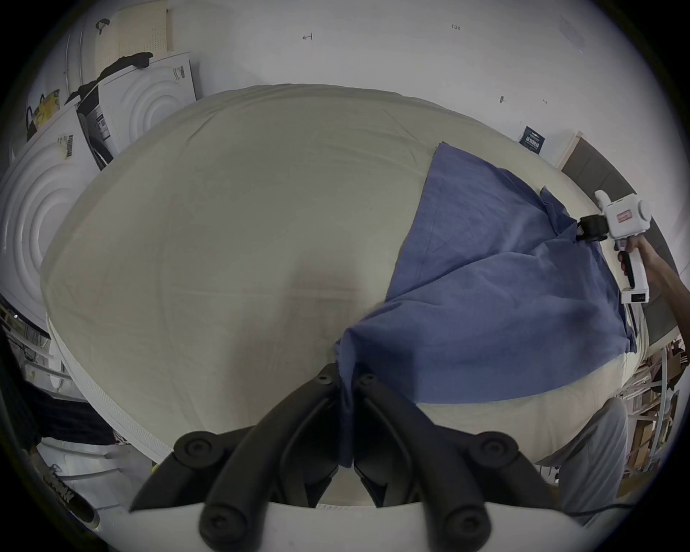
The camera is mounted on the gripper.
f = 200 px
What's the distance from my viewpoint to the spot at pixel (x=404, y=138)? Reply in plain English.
Roughly 0.293 m.
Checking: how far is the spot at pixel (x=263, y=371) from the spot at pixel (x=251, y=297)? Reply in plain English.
It's about 0.053 m.
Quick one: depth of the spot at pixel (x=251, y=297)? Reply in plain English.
Estimated at 0.138 m.
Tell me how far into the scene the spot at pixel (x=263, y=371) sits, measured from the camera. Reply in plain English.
Around 0.115 m.
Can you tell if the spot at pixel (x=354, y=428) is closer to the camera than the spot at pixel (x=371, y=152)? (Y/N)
Y
